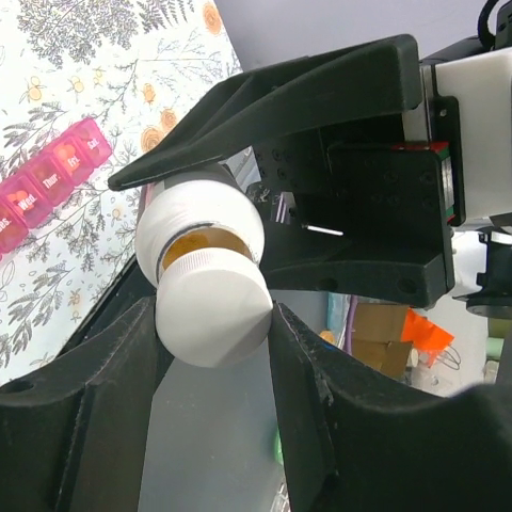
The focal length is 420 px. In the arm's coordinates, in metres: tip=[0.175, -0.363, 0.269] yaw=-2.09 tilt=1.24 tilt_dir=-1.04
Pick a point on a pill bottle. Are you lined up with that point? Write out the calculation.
Pill bottle: at (198, 228)
Going straight down, the gripper lands at: (213, 310)
Gap right in the picture ≈ -0.009 m
Gap up in the picture ≈ 0.028 m
Picture right, in the arm's axes = (cos(yaw), sin(yaw)) = (cos(-2.09), sin(-2.09)) = (-0.496, -0.868)
Picture up, in the arm's axes = (-sin(yaw), cos(yaw)) = (0.868, -0.496)
Move = gap right × picture right + gap up × picture up = -0.009 × (-0.496, -0.868) + 0.028 × (0.868, -0.496) = (0.029, -0.006) m
Target = tip + move = (0.175, -0.363) + (0.029, -0.006) = (0.204, -0.369) m
Length of the move = √(0.029² + (-0.006)²) = 0.030 m
Lined up (within 0.02 m)? 0.030 ≥ 0.02, so no
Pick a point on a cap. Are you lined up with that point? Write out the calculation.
Cap: at (212, 308)
Going straight down, the gripper lands at: (213, 310)
Gap right in the picture ≈ -0.014 m
Gap up in the picture ≈ 0.001 m
Picture right, in the arm's axes = (cos(yaw), sin(yaw)) = (cos(-2.09), sin(-2.09)) = (-0.496, -0.868)
Picture up, in the arm's axes = (-sin(yaw), cos(yaw)) = (0.868, -0.496)
Move = gap right × picture right + gap up × picture up = -0.014 × (-0.496, -0.868) + 0.001 × (0.868, -0.496) = (0.008, 0.012) m
Target = tip + move = (0.175, -0.363) + (0.008, 0.012) = (0.183, -0.351) m
Length of the move = √(0.008² + 0.012²) = 0.014 m
Lined up (within 0.02 m)? 0.014 < 0.02, so yes
